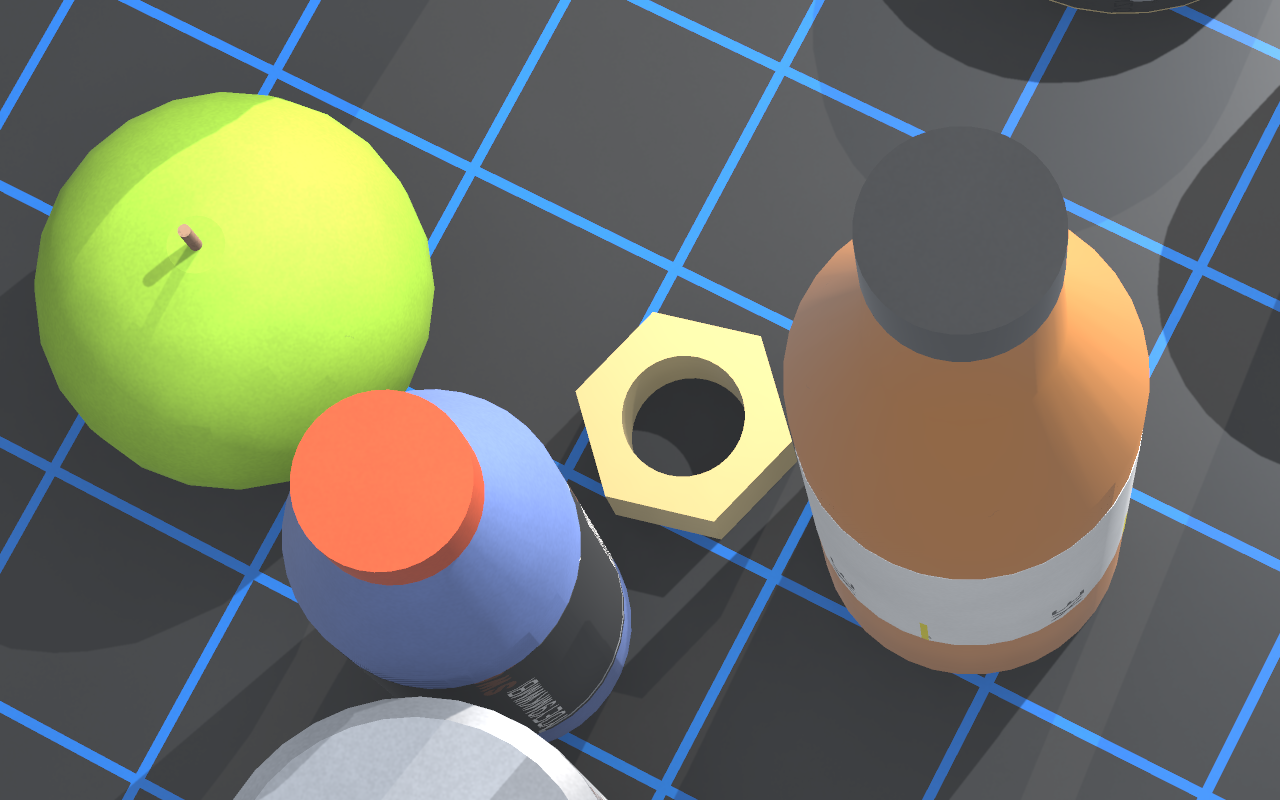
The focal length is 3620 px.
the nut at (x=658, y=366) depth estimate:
72.4 cm
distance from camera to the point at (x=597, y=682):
70.8 cm
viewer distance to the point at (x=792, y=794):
72.0 cm
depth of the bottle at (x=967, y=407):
54.4 cm
